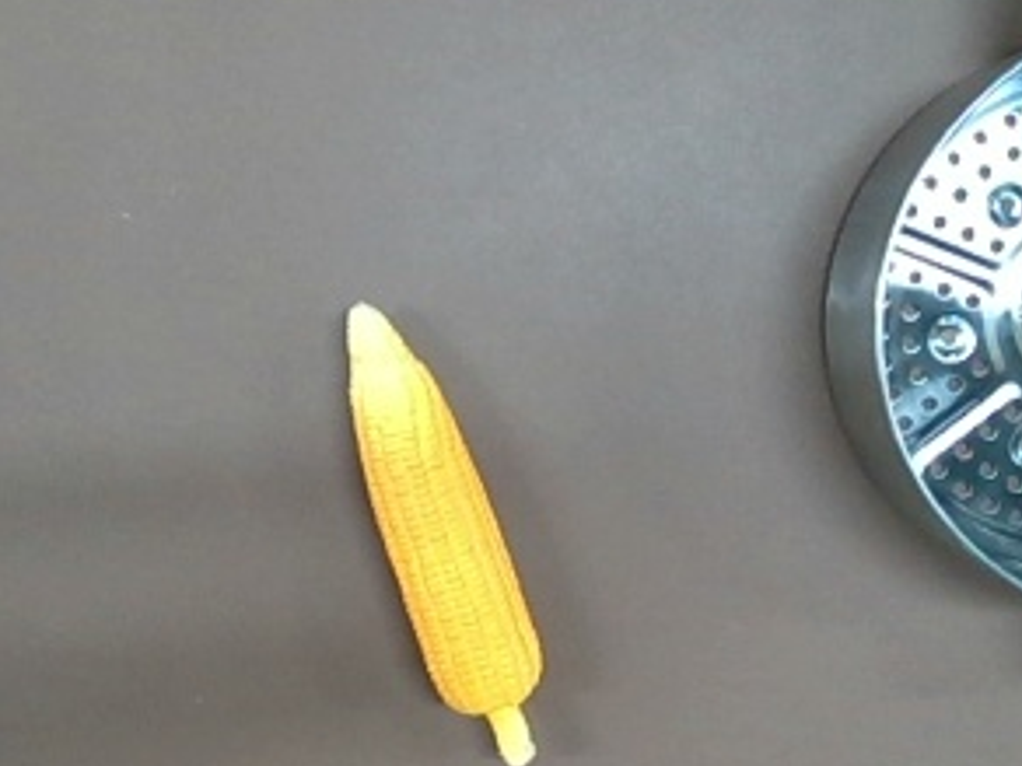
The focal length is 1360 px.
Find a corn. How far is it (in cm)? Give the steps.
Location: (453, 571)
Edge pixels: (357, 306), (523, 763)
Size in pixels = sqrt((523 - 357)**2 + (763 - 306)**2) = 486 px
True size ~ 21.3 cm
Distance from the camera = focal length * true size / size in pixels = 1360 * 21.3 / 486 = 59.6 cm
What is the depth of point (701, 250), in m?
0.585
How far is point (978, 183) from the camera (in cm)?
57.2
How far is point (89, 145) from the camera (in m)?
0.584
